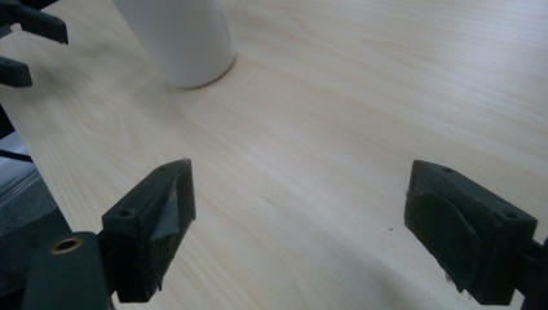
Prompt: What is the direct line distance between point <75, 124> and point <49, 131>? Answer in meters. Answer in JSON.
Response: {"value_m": 0.027}

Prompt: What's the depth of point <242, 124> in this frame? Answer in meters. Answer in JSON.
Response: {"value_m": 0.211}

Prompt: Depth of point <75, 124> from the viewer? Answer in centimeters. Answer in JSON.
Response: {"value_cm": 25.5}

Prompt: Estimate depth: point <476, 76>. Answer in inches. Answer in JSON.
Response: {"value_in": 7.6}

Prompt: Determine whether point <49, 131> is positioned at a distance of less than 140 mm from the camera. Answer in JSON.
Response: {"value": false}

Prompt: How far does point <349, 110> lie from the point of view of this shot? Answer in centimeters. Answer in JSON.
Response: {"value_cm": 19.8}

